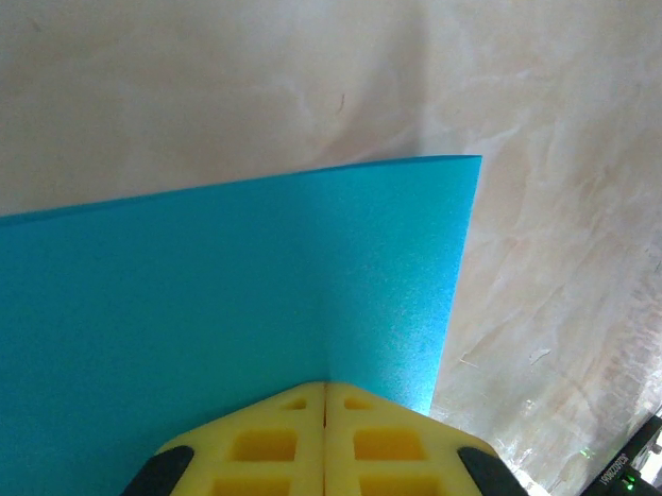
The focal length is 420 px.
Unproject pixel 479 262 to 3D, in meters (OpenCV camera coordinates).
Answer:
(0.040, 0.004, 0.113)

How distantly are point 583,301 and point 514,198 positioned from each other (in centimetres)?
9.0

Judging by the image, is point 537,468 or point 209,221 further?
point 537,468

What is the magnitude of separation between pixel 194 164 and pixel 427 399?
9.6 centimetres

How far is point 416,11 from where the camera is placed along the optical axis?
71mm

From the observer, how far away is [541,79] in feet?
0.33

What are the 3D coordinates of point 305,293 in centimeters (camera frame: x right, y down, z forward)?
(-0.5, 0.8, 7.7)

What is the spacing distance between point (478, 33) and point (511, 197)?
0.04 metres

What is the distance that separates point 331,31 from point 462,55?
0.104ft

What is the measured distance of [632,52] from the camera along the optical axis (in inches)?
4.80

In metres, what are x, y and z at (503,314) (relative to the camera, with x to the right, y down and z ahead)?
(0.055, 0.021, 0.133)

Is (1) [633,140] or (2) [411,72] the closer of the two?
(2) [411,72]

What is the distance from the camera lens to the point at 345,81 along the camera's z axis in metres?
0.07

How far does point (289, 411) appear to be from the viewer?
0.250 feet

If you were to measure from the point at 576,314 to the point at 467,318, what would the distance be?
0.275ft

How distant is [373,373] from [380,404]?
0.02m

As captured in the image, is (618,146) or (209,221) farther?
(618,146)

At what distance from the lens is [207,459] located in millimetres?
61

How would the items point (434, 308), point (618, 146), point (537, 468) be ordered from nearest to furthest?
1. point (434, 308)
2. point (618, 146)
3. point (537, 468)

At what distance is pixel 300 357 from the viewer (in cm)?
8.2

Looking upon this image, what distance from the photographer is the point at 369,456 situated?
0.07 m

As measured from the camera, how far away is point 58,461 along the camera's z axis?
0.06 metres

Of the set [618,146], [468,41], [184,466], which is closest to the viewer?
[184,466]
